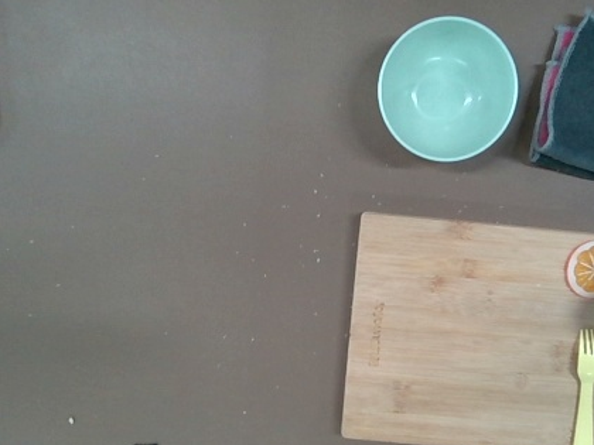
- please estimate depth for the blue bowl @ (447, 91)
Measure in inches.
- Approx. 19.9in.
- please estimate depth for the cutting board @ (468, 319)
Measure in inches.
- Approx. 21.6in.
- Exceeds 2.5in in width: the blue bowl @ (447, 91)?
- Yes.
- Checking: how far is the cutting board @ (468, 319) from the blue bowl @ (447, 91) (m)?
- Approx. 0.222m.
